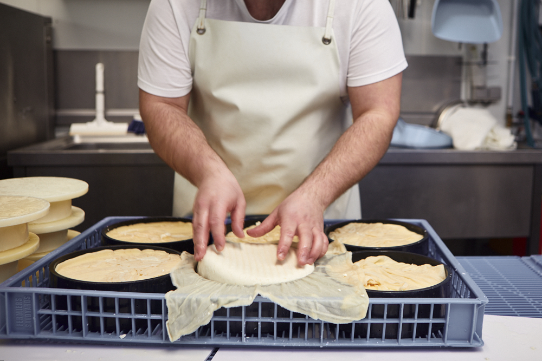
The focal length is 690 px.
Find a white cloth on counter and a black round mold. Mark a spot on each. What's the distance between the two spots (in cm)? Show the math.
White cloth on counter: pixel (477, 130), depth ≈ 227.9 cm
Black round mold: pixel (109, 301), depth ≈ 92.6 cm
Offset in the image plane ≈ 96.2 cm
Depth offset = 227.9 - 92.6 = 135.3 cm
Distance = sqrt(offset in the image plane^2 + depth offset^2) = sqrt(96.2^2 + 135.3^2) = 166.0 cm
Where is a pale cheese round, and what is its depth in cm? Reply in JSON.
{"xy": [118, 266], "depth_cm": 104.4}
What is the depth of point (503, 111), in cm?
268.0
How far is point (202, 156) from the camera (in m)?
1.174
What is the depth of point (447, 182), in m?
2.200
